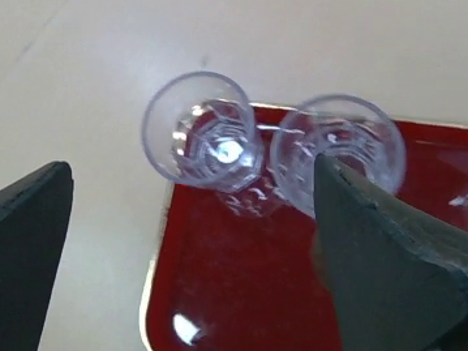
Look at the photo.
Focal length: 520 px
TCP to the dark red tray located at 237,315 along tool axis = 20 mm
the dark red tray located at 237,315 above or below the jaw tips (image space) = below
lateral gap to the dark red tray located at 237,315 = right by 22 mm
